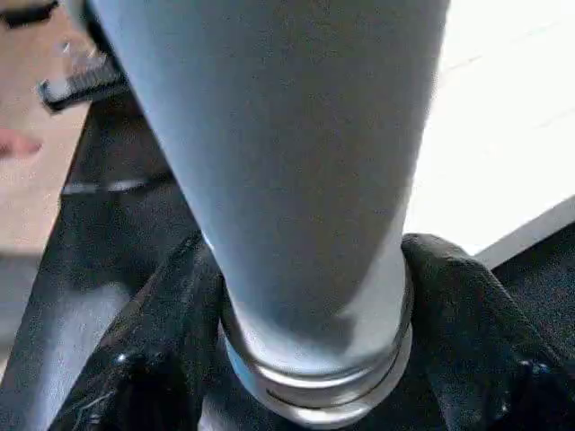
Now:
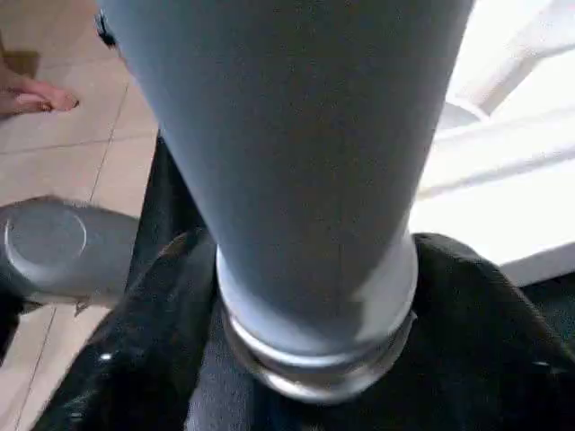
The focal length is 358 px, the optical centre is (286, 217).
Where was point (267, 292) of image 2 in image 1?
on the gripper
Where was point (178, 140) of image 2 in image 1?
on the gripper
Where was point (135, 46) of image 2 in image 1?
on the gripper
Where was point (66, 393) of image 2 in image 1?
on the gripper
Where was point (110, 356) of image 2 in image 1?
on the gripper
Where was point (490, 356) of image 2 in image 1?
on the gripper
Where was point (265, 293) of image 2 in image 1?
on the gripper
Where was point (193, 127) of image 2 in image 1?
on the gripper
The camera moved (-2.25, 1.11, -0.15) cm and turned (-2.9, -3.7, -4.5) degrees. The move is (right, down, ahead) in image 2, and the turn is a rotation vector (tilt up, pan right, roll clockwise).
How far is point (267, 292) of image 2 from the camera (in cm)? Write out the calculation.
In image 1: it moves with the camera, so can't triangulate
Depth by eye ≈ 7.8 cm
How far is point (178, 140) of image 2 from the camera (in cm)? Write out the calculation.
In image 1: it moves with the camera, so can't triangulate
Depth by eye ≈ 5.3 cm
